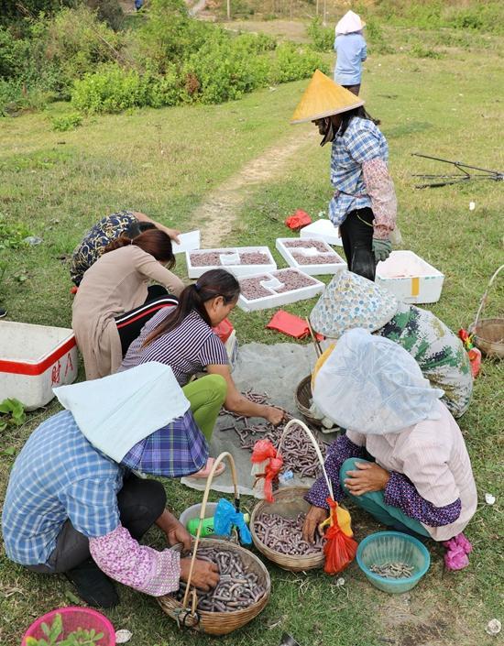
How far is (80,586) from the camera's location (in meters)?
2.88

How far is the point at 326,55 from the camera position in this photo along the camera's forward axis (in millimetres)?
18188

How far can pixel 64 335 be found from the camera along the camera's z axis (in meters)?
4.55

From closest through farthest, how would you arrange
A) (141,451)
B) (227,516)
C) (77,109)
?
(141,451) < (227,516) < (77,109)

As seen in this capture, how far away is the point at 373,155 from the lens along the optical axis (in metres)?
4.48

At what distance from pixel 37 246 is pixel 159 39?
10072 millimetres

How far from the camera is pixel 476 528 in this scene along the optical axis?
10.9 ft

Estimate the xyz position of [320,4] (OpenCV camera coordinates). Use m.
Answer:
(2.84, -13.27, 26.66)

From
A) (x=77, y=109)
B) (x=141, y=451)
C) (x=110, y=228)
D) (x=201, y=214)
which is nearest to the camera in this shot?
(x=141, y=451)

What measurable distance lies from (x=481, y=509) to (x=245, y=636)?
1.47 meters

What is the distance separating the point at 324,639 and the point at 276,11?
26.9m

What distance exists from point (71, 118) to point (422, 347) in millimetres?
11327

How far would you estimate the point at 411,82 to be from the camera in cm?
1593

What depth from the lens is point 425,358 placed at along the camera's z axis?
12.1 feet

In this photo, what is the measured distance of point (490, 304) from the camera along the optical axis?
562 cm

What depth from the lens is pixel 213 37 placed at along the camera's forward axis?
16.2 metres

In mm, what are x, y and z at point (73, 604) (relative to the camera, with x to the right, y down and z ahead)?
(-807, 1274, 2902)

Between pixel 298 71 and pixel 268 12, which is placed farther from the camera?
pixel 268 12

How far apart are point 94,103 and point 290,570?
1281 cm

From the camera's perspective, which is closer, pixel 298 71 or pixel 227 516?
pixel 227 516

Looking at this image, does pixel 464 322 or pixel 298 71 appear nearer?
pixel 464 322

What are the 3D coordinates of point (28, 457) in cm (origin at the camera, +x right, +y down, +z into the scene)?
(-90, 54, 258)

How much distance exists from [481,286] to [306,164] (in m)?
4.78
